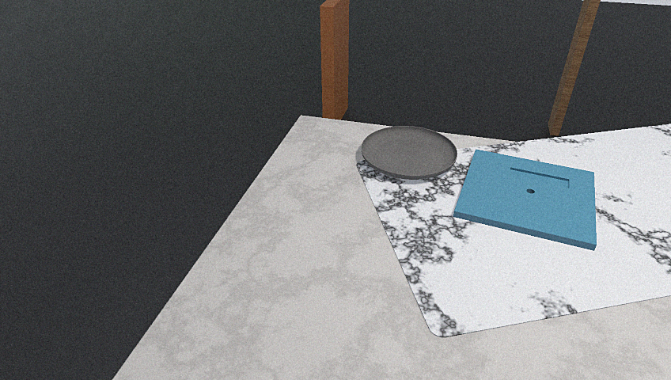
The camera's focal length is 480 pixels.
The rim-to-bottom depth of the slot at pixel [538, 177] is 4 mm.
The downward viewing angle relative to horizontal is 36 deg.
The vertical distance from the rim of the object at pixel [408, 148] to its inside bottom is 15 mm.
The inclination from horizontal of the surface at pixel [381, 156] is 0 deg.
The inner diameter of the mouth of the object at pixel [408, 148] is 139 mm.
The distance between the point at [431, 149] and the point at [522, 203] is 174 mm.
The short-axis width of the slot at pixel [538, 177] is 23 mm.
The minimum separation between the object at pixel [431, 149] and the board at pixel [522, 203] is 21 mm.
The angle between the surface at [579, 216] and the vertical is 90 deg.
